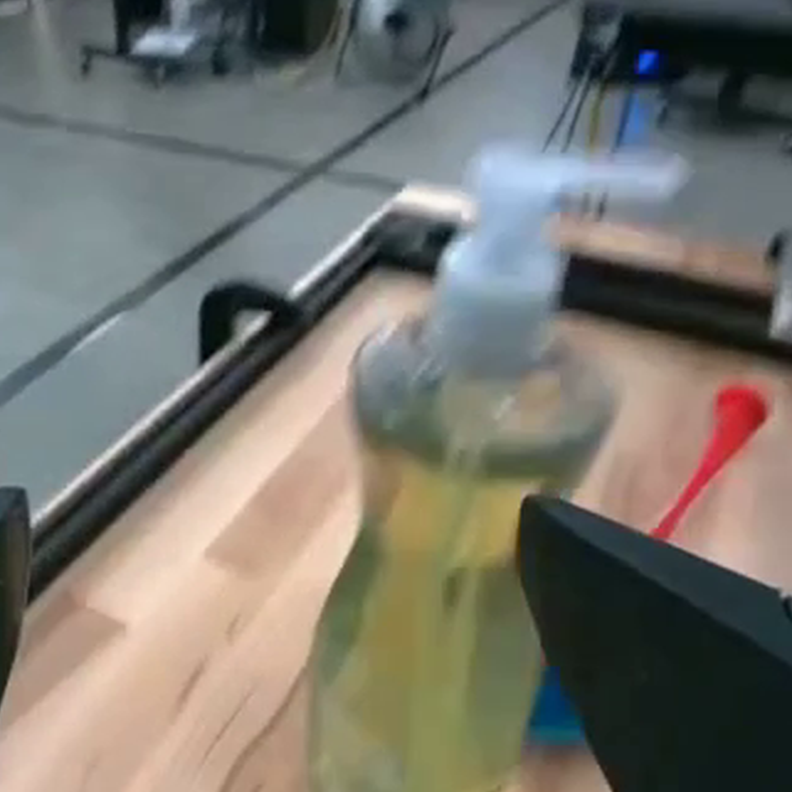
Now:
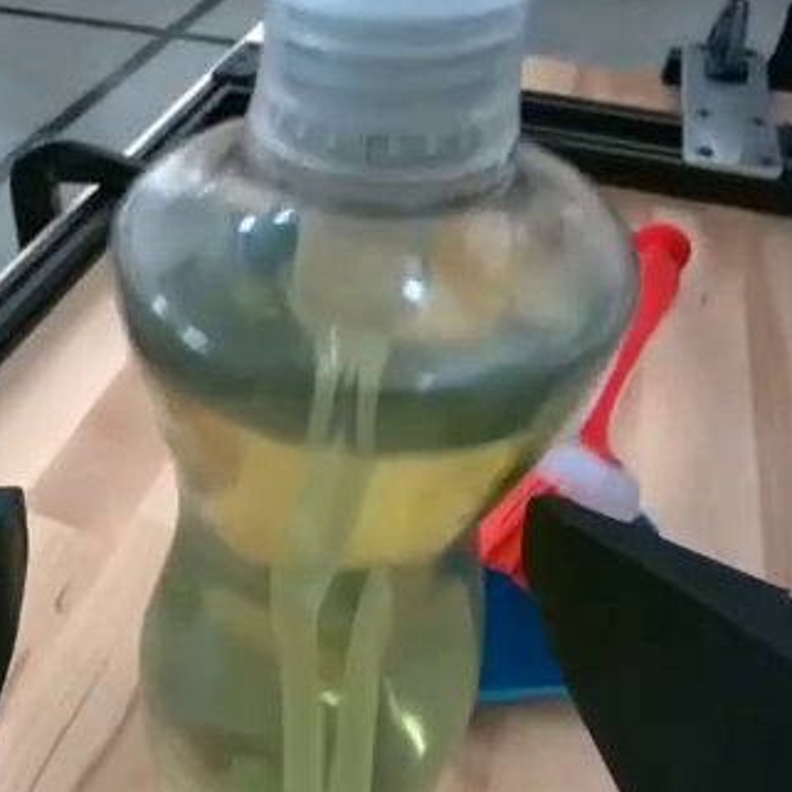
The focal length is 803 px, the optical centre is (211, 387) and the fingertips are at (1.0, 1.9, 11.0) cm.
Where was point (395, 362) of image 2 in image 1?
[486, 446]
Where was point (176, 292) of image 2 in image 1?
[381, 398]
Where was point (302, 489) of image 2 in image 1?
[436, 508]
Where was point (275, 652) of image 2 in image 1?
[410, 627]
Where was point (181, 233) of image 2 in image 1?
[387, 369]
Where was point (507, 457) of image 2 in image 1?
[536, 488]
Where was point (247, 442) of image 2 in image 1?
[405, 483]
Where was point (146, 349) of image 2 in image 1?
[364, 426]
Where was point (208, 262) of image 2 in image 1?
[399, 385]
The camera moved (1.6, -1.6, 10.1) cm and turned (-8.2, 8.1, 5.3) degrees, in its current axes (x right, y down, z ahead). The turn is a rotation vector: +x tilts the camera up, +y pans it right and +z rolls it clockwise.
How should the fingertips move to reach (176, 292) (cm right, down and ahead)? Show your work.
Match in image 1: (381, 398)
Lens distortion: small
With the camera's turn undone = (381, 398) rotated by (8.2, -8.1, -5.3) degrees = (261, 273)
Shift in x = 261 - 176 = 85 px
Pixels from centre = 261 - 211 = 50 px
Depth = (focal length × move right - pixels from centre × move ahead) / shift = (803 × 1.6 - 50 × 10.1) / 85 = (1284.8 - 505) / 85 = 779.8 / 85 = 9.2 cm
Right of the camera = (x - centre x) × depth / focal length = (176 - 211) × 9.2 / 803 = -0.4 cm
Down from the camera = (y - centre y) × depth / focal length = (292 - 387) × 9.2 / 803 = -1.1 cm
From the fingertips = (right, down, depth) - fingertips = (-0.4, -1.1, 9.2) - (1.0, 1.9, 11.0) = (-1.4, -3.0, -1.8) cm
Between the fingers? no
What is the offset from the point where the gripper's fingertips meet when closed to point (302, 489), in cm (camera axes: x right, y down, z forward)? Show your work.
Match in image 1: (436, 508)
Lens distortion: small
With the camera's turn undone = (436, 508) rotated by (8.2, -8.1, -5.3) degrees = (320, 375)
Shift in y = 375 - 489 = -114 px
Pixels from centre = 375 - 387 = -12 px
Depth = (focal length × move down - pixels from centre × move ahead) / shift = (803 × (-1.6) - (-12) × 10.1) / (-114) = (-1284.8 - (-121.2)) / (-114) = -1163.6 / (-114) = 10.2 cm
Right of the camera = (x - centre x) × depth / focal length = (302 - 211) × 10.2 / 803 = 1.2 cm
Down from the camera = (y - centre y) × depth / focal length = (489 - 387) × 10.2 / 803 = 1.3 cm
From the fingertips = (right, down, depth) - fingertips = (1.2, 1.3, 10.2) - (1.0, 1.9, 11.0) = (0.2, -0.6, -0.8) cm
Between the fingers? yes
